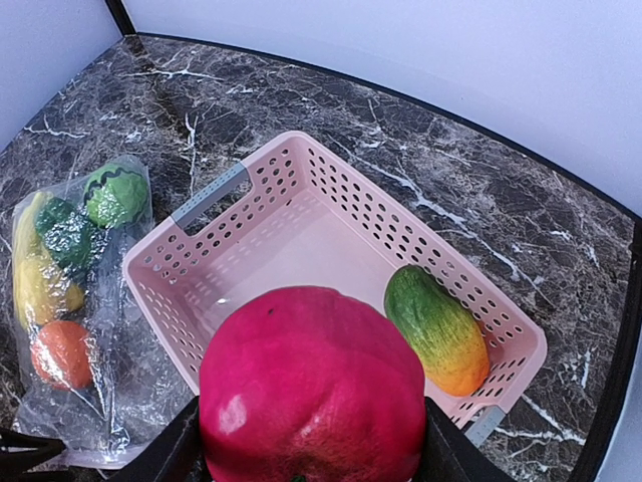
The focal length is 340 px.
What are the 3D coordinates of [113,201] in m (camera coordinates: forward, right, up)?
(0.333, -0.217, 0.044)

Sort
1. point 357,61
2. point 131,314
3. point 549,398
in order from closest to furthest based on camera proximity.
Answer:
point 549,398 → point 131,314 → point 357,61

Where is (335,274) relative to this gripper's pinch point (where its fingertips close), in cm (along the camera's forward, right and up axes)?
(23.7, 2.3, 2.0)

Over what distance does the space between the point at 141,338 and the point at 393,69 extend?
476 mm

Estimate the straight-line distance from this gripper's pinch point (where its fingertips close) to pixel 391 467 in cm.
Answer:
3.0

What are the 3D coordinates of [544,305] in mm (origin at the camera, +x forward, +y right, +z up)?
(293, 238, -66)

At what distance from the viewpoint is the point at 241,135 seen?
439 millimetres

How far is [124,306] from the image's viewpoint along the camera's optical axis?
1.118 feet

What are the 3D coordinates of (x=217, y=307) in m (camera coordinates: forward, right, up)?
(0.328, -0.093, -0.065)

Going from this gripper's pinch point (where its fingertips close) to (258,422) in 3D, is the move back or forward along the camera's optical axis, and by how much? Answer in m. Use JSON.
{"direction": "back", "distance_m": 0.024}

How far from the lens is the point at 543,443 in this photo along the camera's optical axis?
0.763 feet

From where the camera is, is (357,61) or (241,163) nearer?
(241,163)

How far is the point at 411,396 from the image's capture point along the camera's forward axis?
0.078 meters

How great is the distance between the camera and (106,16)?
0.644 meters

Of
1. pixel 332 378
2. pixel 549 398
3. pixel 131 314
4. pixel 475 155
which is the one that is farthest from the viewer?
pixel 475 155

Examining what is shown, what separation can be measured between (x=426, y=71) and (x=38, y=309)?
56.0cm

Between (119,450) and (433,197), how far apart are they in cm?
43.2

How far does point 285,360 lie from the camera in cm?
7.7

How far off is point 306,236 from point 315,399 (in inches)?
11.20

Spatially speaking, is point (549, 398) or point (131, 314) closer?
point (549, 398)

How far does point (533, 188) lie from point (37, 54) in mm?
1003

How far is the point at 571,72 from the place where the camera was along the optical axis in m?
0.283

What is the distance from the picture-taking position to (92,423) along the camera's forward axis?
0.281m

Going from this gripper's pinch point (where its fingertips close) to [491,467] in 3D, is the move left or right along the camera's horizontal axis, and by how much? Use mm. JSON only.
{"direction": "right", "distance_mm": 38}

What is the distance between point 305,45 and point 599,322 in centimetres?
56.4

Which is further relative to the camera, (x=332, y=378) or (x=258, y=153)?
(x=258, y=153)

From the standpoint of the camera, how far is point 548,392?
0.254 m
